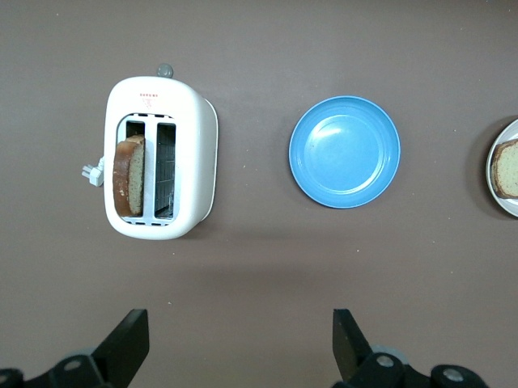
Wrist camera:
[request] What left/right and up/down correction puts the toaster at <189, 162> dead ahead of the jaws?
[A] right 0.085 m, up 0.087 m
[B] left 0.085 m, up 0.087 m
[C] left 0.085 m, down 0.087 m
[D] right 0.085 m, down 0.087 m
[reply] B
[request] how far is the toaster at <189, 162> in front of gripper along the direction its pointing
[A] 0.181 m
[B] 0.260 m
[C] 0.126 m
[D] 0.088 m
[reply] B
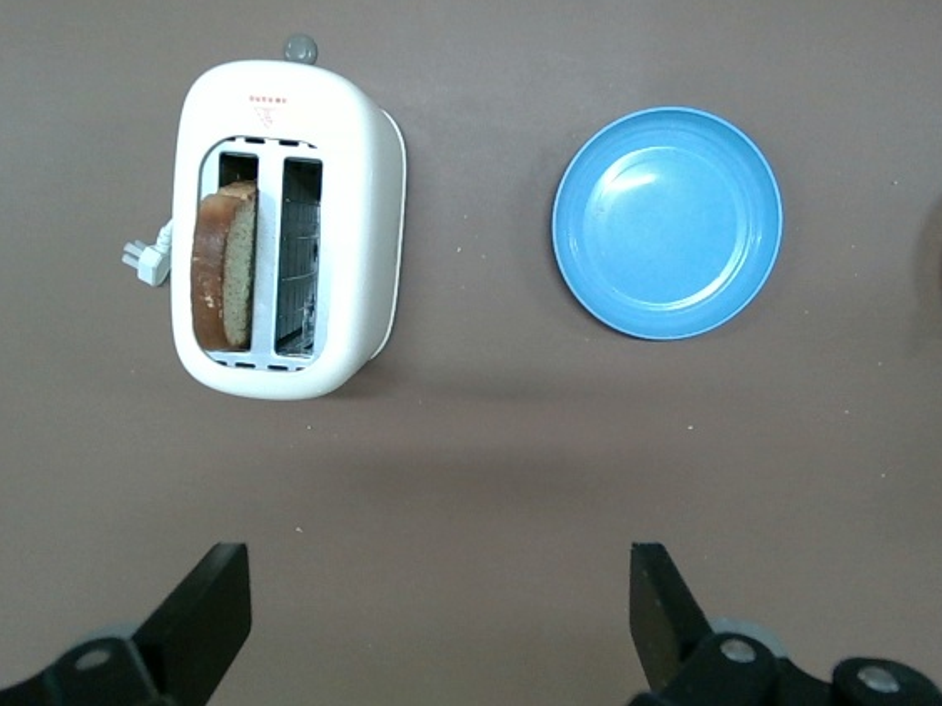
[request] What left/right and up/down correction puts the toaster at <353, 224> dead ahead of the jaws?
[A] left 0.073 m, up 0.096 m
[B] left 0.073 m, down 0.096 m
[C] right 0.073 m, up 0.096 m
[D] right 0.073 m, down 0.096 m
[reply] A
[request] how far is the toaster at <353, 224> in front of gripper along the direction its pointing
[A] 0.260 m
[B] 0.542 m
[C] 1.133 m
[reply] A
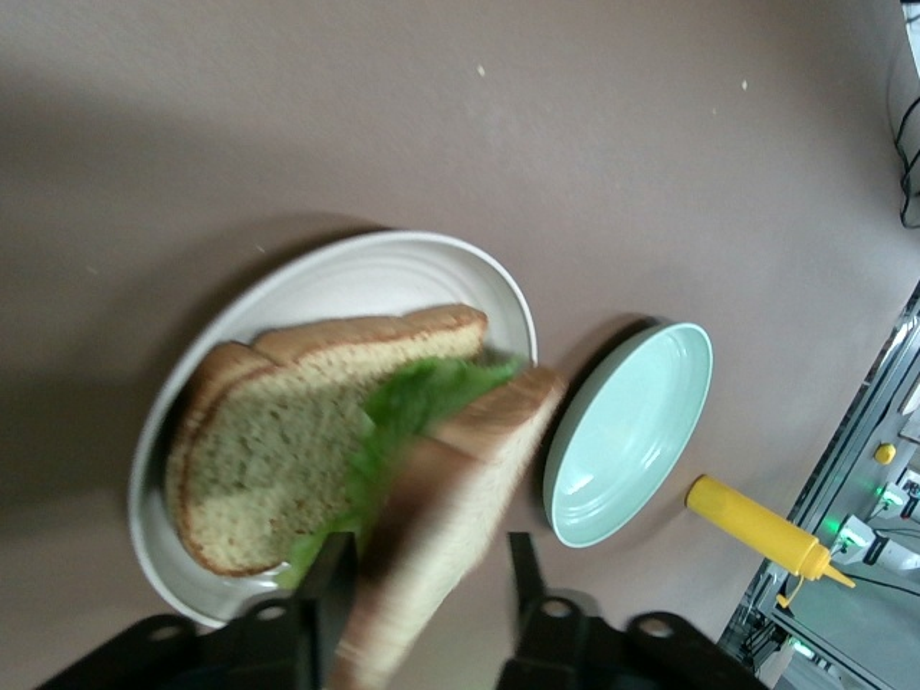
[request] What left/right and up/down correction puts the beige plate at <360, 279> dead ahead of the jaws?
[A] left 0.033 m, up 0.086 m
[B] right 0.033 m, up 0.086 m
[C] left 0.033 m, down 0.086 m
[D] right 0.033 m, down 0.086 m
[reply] A
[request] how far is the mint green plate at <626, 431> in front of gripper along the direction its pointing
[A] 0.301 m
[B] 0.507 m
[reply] A
